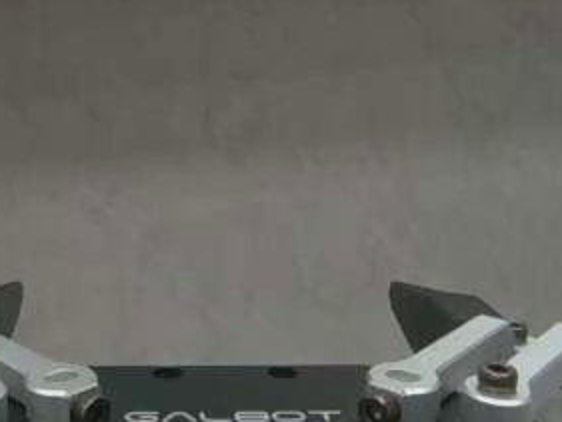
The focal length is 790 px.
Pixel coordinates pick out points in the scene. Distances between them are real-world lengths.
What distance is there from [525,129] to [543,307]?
118 mm

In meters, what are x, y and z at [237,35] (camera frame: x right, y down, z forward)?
(-0.028, -0.113, 0.496)

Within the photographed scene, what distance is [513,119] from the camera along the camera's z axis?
537 millimetres

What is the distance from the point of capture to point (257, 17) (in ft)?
1.631

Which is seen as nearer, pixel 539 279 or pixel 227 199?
pixel 227 199

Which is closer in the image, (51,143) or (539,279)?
(51,143)

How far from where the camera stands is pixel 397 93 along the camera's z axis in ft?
1.707

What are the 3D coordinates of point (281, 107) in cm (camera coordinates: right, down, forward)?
(0.0, -6.7, 50.7)

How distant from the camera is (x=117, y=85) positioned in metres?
0.485

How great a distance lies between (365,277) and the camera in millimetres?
531

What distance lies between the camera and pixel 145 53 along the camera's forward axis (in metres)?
0.486

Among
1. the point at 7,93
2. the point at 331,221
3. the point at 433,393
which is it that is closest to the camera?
the point at 433,393

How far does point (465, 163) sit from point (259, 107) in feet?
0.460

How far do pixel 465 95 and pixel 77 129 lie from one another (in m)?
0.253

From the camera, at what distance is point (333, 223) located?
0.523 metres

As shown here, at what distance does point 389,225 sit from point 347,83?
0.096 meters

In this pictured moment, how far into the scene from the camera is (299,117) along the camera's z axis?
0.510 m

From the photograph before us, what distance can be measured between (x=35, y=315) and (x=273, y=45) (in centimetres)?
23.0

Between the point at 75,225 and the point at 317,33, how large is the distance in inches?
7.79

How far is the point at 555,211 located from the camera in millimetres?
550

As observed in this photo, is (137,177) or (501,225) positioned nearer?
(137,177)

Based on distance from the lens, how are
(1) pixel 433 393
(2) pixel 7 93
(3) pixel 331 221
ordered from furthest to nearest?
(3) pixel 331 221, (2) pixel 7 93, (1) pixel 433 393

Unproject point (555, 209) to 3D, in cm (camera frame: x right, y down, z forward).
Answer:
(17.8, -0.3, 55.0)
